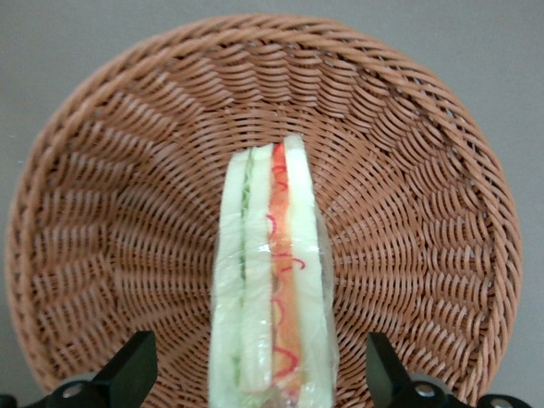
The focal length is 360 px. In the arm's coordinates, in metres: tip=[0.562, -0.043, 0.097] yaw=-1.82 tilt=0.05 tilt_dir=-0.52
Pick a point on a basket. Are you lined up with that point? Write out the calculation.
Basket: at (427, 164)
Where the gripper would land: (264, 338)
Offset right in the image ~ 0.097 m
Offset up in the image ~ 0.080 m
Image right, in the arm's axes = (cos(yaw), sin(yaw)) = (cos(-1.82), sin(-1.82)) = (-0.247, -0.969)
Image up, in the arm's axes = (-sin(yaw), cos(yaw)) = (0.969, -0.247)
Move = offset right * image right + offset up * image up = 0.097 * (-0.247, -0.969) + 0.080 * (0.969, -0.247) = (0.054, -0.114) m
Target = tip + move = (0.562, -0.043) + (0.054, -0.114) = (0.616, -0.157) m
Distance to move = sqrt(0.054**2 + (-0.114)**2) = 0.126 m
Lined up (within 0.02 m)? 0.126 >= 0.02, so no
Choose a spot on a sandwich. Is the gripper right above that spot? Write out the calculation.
Sandwich: at (270, 302)
Where the gripper would land: (264, 338)
Offset right in the image ~ 0.004 m
Offset up in the image ~ 0.022 m
Image right, in the arm's axes = (cos(yaw), sin(yaw)) = (cos(-1.82), sin(-1.82)) = (-0.247, -0.969)
Image up, in the arm's axes = (-sin(yaw), cos(yaw)) = (0.969, -0.247)
Move = offset right * image right + offset up * image up = 0.004 * (-0.247, -0.969) + 0.022 * (0.969, -0.247) = (0.020, -0.009) m
Target = tip + move = (0.562, -0.043) + (0.020, -0.009) = (0.582, -0.052) m
Distance to move = sqrt(0.020**2 + (-0.009)**2) = 0.022 m
Lined up (within 0.02 m)? 0.022 >= 0.02, so no
